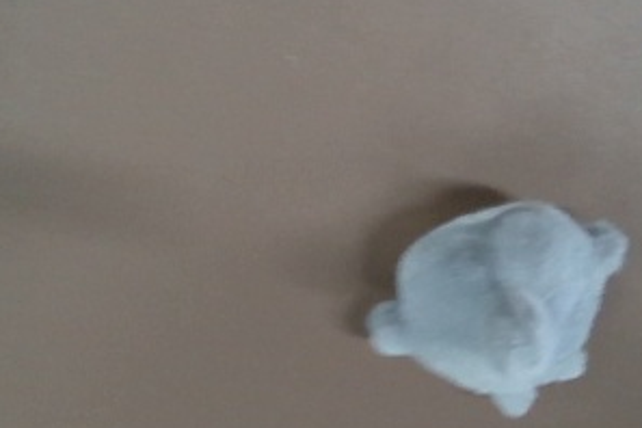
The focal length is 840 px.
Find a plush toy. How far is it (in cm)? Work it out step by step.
Location: (500, 288)
Endpoints: (456, 385), (544, 204)
Span in the image = √((544 - 456)² + (385 - 204)²) = 201 px
True span ≈ 8.7 cm
Depth = focal length × true span / span in the image = 840 × 8.7 / 201 = 36.4 cm
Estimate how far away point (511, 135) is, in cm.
38.9
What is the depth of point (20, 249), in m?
0.359
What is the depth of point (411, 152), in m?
0.382
